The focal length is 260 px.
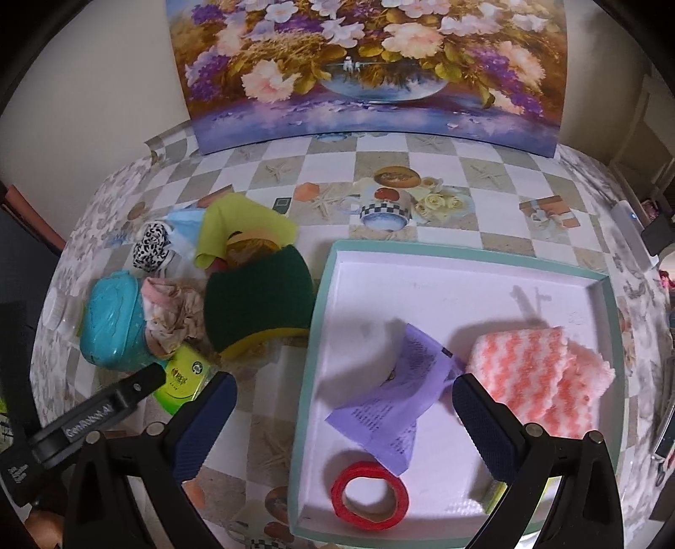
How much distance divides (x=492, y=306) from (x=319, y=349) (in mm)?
152

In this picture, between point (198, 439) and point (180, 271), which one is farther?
point (180, 271)

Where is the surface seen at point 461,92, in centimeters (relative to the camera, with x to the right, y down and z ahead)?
(16.3, -27.8, 24.2)

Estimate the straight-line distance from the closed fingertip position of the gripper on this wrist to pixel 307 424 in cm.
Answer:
7.1

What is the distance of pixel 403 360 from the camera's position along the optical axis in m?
0.182

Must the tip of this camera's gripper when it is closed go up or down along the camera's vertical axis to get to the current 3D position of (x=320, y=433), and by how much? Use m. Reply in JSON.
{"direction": "down", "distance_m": 0.068}

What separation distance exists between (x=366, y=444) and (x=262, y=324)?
116mm

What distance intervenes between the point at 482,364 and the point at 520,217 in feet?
0.612

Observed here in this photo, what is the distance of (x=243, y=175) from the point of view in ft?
1.023

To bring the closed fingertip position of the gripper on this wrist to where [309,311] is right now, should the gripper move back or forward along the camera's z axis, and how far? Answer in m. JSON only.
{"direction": "forward", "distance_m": 0.062}

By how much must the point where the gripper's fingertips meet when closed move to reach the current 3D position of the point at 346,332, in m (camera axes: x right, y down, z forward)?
(0.003, -0.008, 0.079)

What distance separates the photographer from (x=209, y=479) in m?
0.169

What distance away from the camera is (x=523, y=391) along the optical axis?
14.4cm

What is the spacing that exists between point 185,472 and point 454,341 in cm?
19.7

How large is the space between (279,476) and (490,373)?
181 millimetres

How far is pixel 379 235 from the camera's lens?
24.3 centimetres

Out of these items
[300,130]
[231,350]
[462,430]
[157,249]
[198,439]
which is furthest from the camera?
[300,130]

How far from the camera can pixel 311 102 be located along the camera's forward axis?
28.8 cm

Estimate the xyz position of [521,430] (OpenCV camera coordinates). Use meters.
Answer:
(0.058, 0.043, 0.060)

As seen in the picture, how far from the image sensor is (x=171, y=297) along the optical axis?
17.6 centimetres

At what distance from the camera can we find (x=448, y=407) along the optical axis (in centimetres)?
17.4

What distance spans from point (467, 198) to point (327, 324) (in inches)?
8.04

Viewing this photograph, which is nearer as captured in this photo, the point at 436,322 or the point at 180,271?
the point at 436,322

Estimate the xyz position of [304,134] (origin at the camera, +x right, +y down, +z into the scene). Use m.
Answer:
(-0.056, -0.243, 0.329)

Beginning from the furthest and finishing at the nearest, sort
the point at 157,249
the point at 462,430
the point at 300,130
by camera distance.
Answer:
the point at 300,130
the point at 157,249
the point at 462,430

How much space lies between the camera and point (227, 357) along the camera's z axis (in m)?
0.201

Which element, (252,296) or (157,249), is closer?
(252,296)
